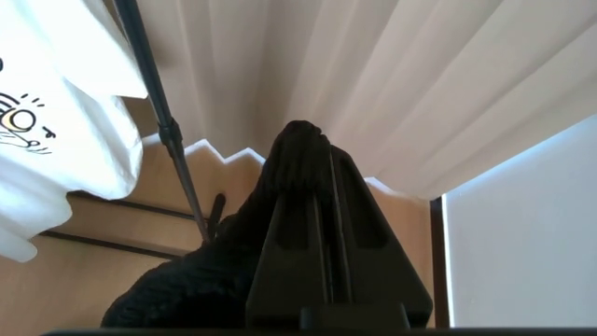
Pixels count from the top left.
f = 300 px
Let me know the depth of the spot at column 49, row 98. 0.511 m
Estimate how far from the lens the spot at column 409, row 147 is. 1.057 m
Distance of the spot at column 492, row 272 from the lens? 1.028 m
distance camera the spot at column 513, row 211 1.002 m
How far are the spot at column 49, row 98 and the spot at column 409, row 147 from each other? 0.988 m
